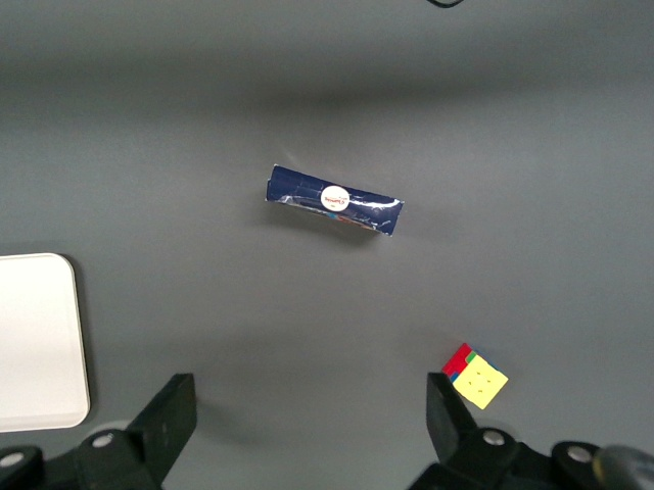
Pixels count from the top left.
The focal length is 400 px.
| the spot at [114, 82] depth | 57 cm. |
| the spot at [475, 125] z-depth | 56 cm. |
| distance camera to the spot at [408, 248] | 58 cm. |
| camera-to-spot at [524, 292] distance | 58 cm. |
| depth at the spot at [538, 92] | 56 cm. |
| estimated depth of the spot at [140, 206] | 58 cm. |
